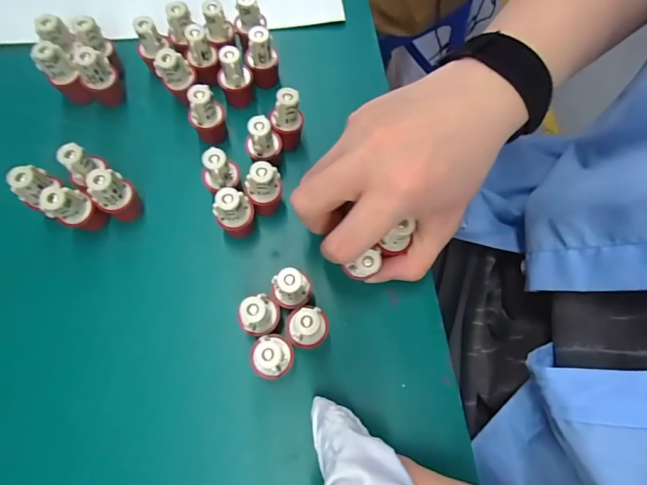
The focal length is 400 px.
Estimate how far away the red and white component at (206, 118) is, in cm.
26.5
